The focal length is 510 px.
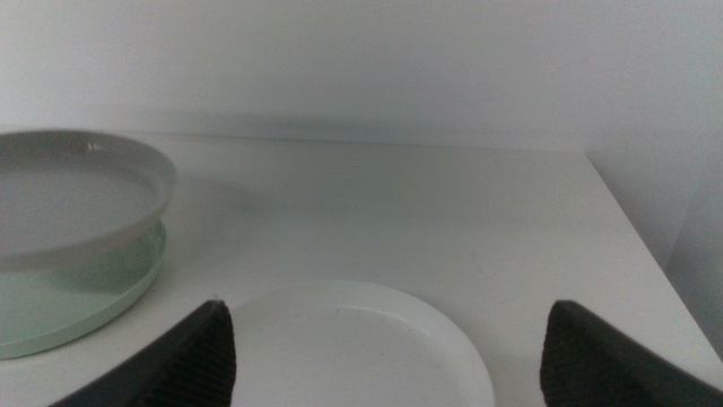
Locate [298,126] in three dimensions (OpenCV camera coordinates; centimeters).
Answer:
(-6.9, -10.0, 63.8)

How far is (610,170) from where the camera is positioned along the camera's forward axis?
634mm

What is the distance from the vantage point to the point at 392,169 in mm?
583

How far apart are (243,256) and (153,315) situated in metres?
0.09

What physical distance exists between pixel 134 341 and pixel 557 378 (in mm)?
299

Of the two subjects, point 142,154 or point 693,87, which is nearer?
point 142,154

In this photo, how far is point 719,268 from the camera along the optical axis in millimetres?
570

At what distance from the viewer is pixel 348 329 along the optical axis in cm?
34.8

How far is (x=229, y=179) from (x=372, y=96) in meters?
0.20

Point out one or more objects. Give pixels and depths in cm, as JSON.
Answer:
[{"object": "white bowl", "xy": [350, 339], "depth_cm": 33.9}, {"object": "grey bowl", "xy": [68, 204], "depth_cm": 39.5}, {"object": "green bowl", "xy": [68, 294], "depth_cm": 37.4}]

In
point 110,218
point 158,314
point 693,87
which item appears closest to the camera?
point 158,314

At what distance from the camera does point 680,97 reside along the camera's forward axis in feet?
1.91

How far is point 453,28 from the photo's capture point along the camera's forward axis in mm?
566

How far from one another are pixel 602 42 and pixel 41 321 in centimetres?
59.0

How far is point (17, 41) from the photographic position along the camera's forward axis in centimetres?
61.1

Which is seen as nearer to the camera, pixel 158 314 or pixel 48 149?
pixel 158 314

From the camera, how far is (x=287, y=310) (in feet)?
1.17

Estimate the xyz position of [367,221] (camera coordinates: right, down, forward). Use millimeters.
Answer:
(13, 14, 481)
